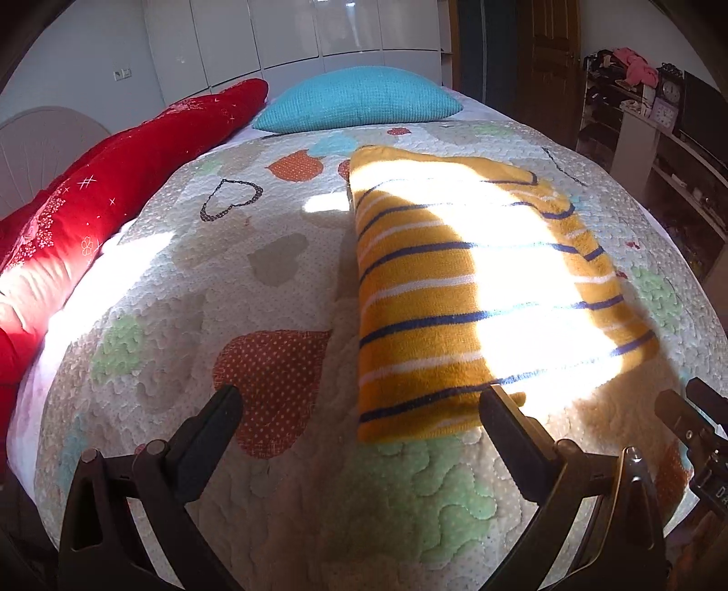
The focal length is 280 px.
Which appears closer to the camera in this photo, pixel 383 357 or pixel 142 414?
pixel 383 357

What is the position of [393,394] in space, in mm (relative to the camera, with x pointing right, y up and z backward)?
(15, -43, -127)

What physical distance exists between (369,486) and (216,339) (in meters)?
0.158

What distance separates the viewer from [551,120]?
5.529 feet

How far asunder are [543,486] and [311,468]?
0.119m

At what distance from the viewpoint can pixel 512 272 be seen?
14.5 centimetres

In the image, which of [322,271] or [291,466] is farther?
[322,271]

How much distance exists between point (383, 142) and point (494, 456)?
46.8 cm

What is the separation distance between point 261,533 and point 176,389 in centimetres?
12.5

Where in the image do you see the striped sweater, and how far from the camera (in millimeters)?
(478, 296), 141 millimeters

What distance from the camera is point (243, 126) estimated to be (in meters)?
0.796

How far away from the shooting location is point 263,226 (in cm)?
29.8

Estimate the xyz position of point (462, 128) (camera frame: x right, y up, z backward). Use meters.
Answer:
(0.199, 0.347, -0.447)

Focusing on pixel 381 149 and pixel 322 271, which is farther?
pixel 381 149

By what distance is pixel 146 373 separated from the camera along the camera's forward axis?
186 mm

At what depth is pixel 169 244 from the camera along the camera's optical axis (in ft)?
1.015

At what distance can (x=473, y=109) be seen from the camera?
0.634 meters

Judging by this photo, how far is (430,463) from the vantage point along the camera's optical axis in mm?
129
